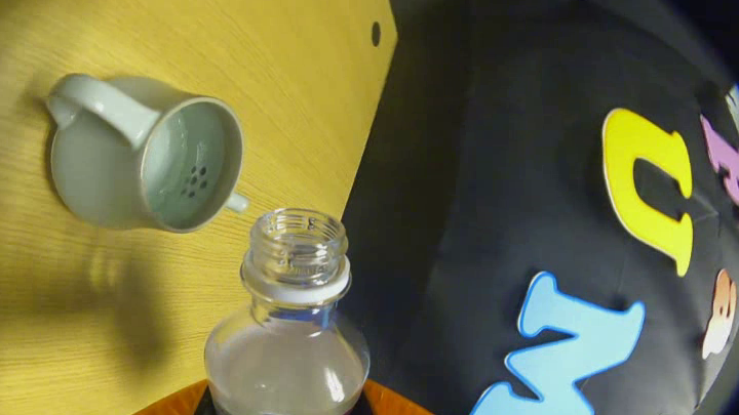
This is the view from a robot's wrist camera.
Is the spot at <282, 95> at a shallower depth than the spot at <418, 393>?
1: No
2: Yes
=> 2
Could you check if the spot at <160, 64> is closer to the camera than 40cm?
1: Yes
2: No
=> 1
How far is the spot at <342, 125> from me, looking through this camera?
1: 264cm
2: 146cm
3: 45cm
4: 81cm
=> 3
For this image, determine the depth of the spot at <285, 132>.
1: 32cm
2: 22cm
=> 1
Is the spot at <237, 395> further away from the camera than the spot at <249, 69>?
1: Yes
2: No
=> 2
